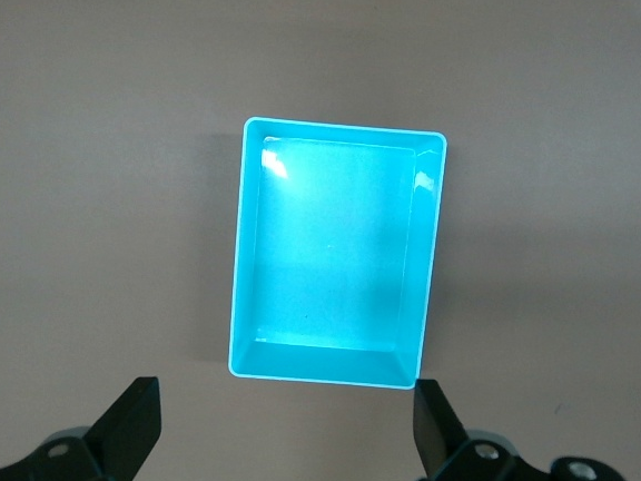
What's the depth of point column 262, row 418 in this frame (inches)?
It's about 25.9 in away.
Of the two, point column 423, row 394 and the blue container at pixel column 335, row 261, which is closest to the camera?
Looks like point column 423, row 394.
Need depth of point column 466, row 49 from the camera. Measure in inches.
Close to 23.7 in.
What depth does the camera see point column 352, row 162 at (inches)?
It's 24.2 in away.
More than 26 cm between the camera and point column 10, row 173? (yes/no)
yes
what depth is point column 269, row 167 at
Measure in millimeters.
About 612 mm.
